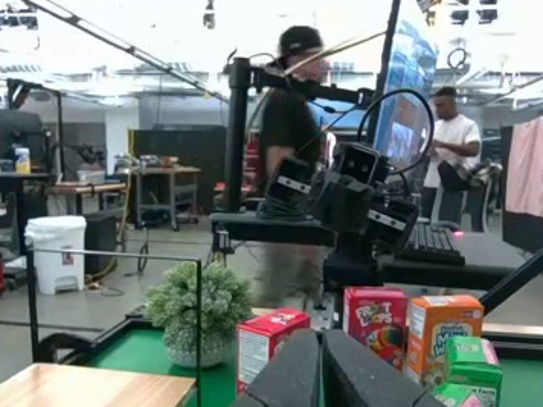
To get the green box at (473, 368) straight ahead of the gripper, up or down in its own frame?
Down.
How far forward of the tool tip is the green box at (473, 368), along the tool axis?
9.8 in.
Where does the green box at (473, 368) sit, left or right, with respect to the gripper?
Right.
